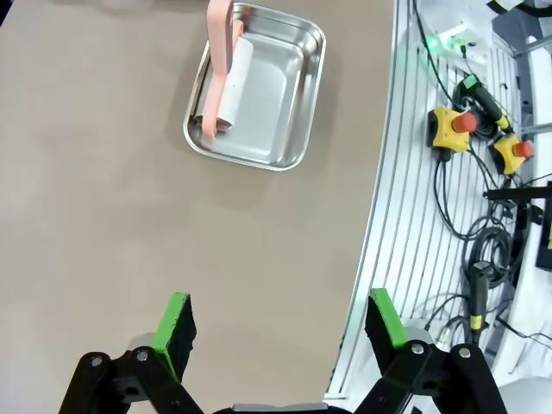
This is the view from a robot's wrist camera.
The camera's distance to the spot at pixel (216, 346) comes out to 0.361 m.
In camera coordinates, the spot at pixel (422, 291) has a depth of 0.598 m.
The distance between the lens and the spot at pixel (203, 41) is 0.347 m.
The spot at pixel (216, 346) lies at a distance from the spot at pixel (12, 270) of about 0.291 m.
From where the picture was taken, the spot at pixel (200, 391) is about 0.358 m away.
